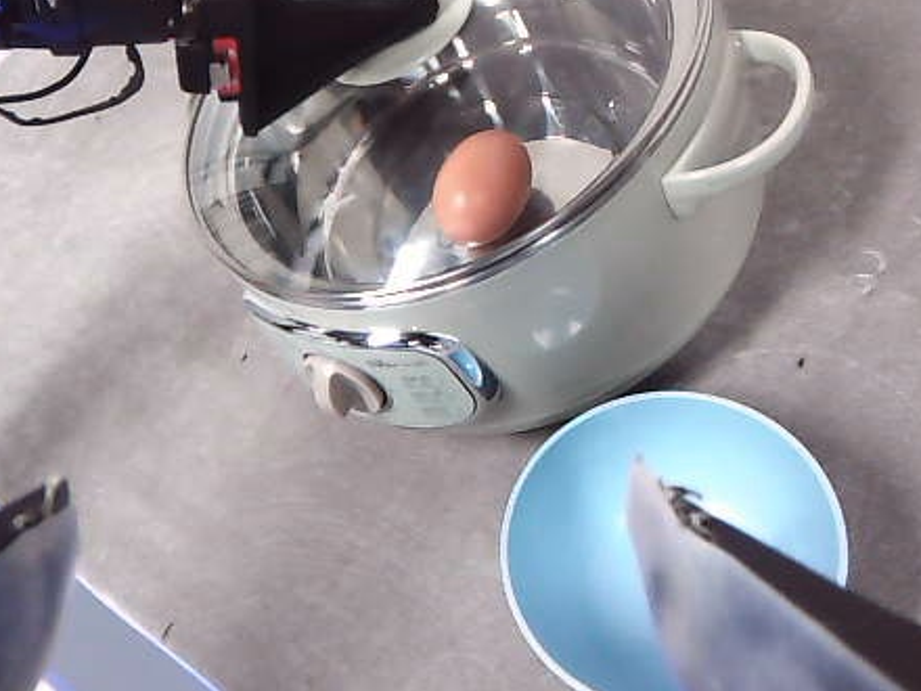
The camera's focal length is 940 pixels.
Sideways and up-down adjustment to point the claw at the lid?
2.0 inches to the right and 0.7 inches up

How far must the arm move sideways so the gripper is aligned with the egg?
2.2 inches to the right

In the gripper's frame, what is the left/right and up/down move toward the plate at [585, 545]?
3.6 inches to the right and 5.9 inches down

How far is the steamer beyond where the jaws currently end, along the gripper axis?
8.0 inches

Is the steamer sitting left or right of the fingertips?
right

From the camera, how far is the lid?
18.5 inches

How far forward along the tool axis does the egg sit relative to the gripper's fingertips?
11.7 inches

